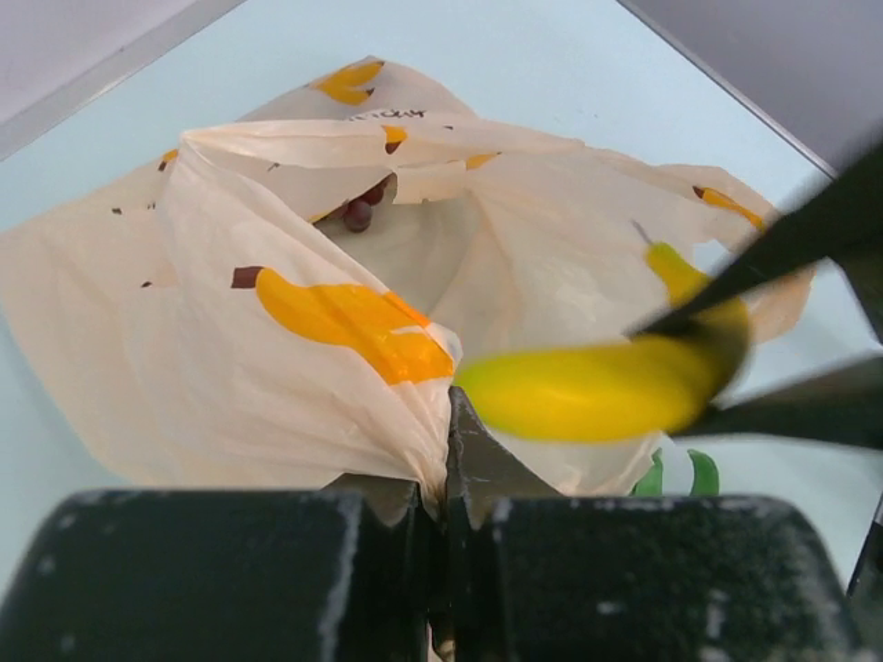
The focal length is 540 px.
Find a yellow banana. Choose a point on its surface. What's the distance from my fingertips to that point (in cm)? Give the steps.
Where the fingertips would meet: pixel (437, 397), depth ≈ 14.9 cm
Yellow banana: pixel (645, 385), depth ≈ 18.5 cm
Ahead = object depth − fingertip depth = 18.5 − 14.9 = 3.6 cm
Right of the fingertips ≈ 7.1 cm
Down from the fingertips ≈ 0.0 cm
Total distance = √(ahead² + right² + down²) = √(3.6² + 7.1² + 0.0²) = 8.0 cm
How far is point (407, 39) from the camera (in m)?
0.49
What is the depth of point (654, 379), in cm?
18.6
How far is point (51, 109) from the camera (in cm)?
40.2
